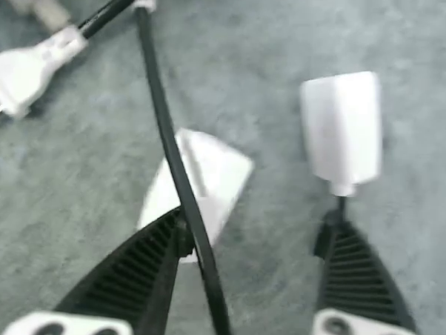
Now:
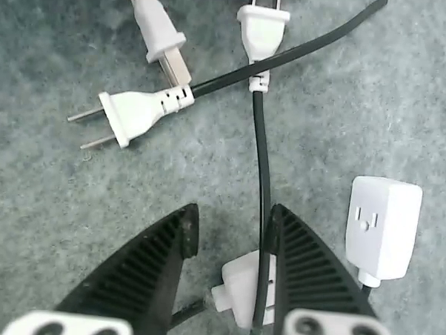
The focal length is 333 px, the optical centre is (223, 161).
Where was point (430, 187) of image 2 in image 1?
[398, 74]
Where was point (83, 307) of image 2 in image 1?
on the gripper
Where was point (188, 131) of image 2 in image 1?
[95, 82]
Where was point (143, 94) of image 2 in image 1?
[21, 51]
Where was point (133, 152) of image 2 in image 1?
[40, 121]
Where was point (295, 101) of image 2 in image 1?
[214, 17]
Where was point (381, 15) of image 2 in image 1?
out of view
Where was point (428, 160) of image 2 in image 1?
[389, 44]
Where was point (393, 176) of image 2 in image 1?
[348, 74]
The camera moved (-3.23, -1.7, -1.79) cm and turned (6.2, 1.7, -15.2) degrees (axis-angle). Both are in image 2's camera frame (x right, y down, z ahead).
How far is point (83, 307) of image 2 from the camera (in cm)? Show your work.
Match in image 1: it moves with the camera, so can't triangulate
Depth by eye ≈ 7.7 cm
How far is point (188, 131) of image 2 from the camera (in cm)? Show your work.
Match in image 1: (95, 82)
Lens distortion: small
With the camera's turn undone = (95, 82) rotated by (-6.2, -1.7, 15.2) degrees = (107, 87)
Disparity in x = 107 − 188 = -81 px
Pixels from centre = 107 − 223 = -116 px
Depth = (focal length × move right − pixels from centre × move ahead) ÷ disparity = (333 × (-3.23) − (-116) × (-1.79)) ÷ (-81) = (-1075.59 − 207.64) ÷ (-81) = -1283.23 ÷ (-81) = 15.8 cm
